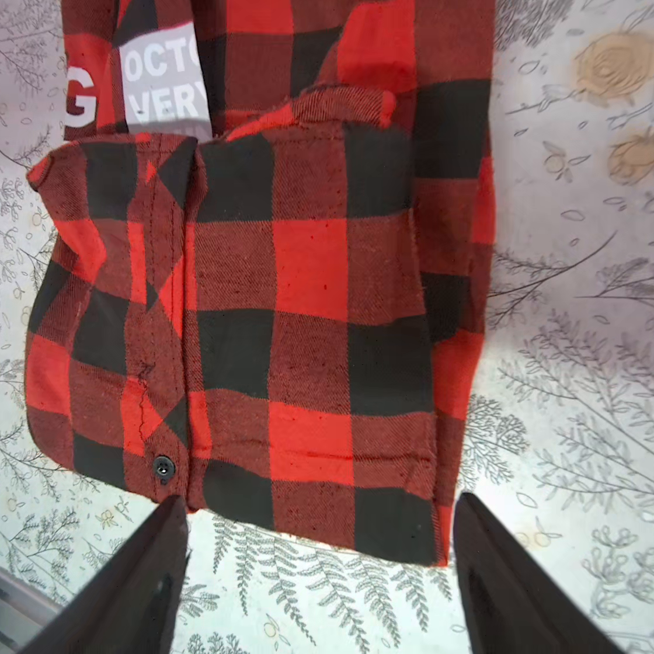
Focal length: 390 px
Relative to the jaws, the side-to-side position of the cloth at (254,329) is 2.8 cm to the left.
Depth-wise, along the approach, the cloth at (254,329) lies in front of the fingers by 9.6 cm.
